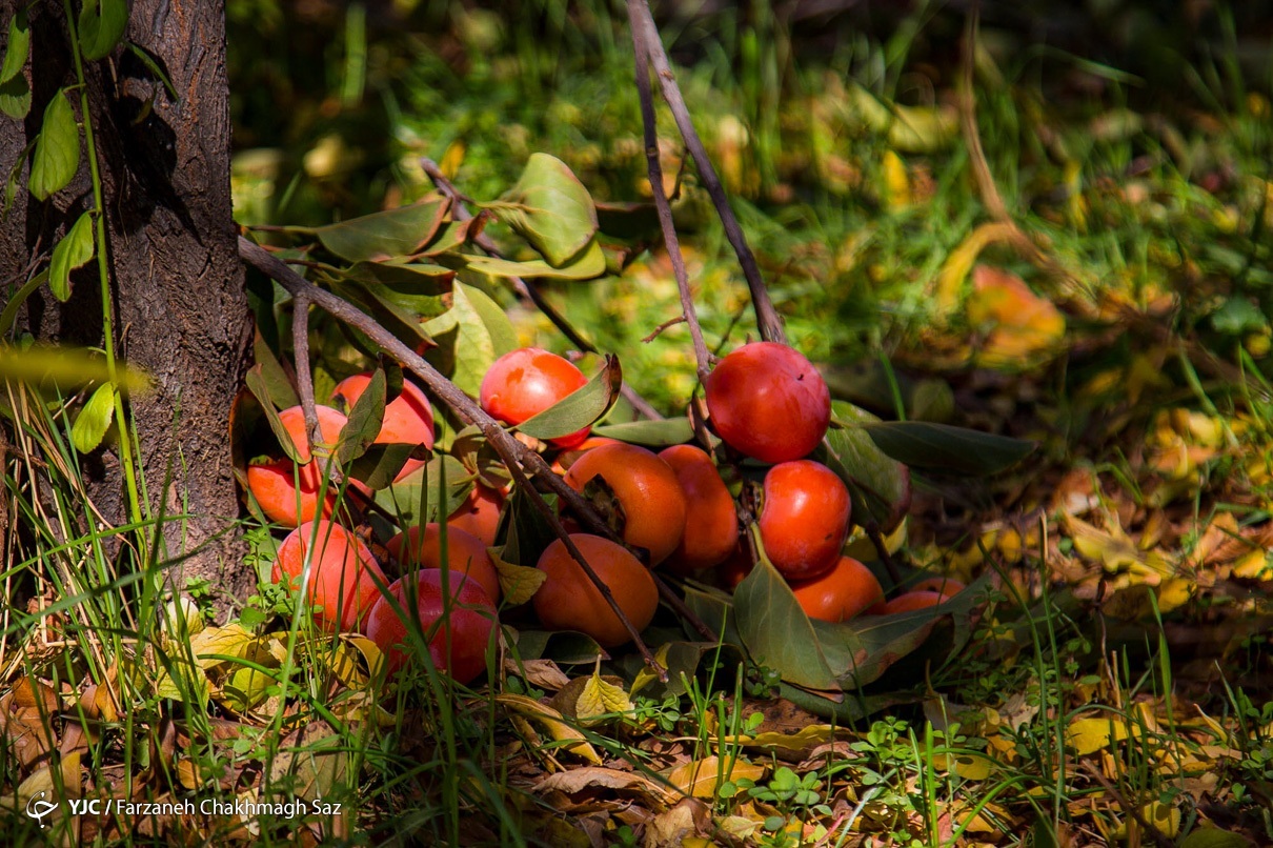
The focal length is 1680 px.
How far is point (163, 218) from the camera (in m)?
0.88
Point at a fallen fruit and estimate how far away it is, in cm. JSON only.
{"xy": [702, 510], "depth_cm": 93.5}
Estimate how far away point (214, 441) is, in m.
0.92
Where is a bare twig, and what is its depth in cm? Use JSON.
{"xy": [465, 411], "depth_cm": 89.0}
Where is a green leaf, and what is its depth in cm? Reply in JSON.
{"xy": [947, 447], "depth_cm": 95.9}
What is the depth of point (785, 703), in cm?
90.2
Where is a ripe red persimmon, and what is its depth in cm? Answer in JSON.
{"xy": [436, 623], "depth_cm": 82.6}
